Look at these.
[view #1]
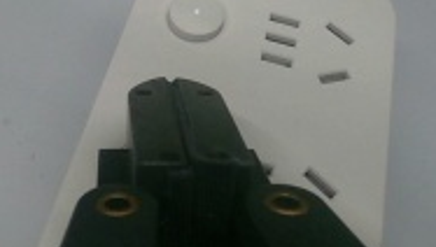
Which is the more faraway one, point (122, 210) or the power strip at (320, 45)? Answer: the power strip at (320, 45)
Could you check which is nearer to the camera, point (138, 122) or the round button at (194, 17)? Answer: point (138, 122)
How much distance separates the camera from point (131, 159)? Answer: 8.3 cm
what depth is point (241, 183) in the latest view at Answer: 7.8 cm
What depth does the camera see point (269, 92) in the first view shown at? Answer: 12.1 cm
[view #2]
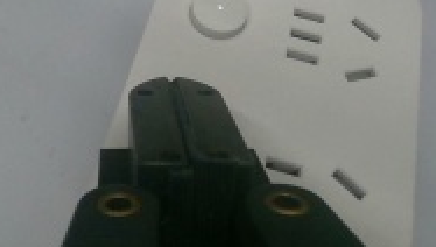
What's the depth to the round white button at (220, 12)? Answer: 12.3 cm
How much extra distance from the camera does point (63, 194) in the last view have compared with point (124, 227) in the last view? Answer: 6.0 cm
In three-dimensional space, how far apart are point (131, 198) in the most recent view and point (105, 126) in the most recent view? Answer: 6.7 cm
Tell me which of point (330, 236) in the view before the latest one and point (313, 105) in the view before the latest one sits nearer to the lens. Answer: point (330, 236) in the view before the latest one
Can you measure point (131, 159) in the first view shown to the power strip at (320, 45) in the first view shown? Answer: 6.7 cm
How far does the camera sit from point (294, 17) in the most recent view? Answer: 13.0 cm
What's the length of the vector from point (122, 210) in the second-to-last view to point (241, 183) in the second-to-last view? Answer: 1.8 cm
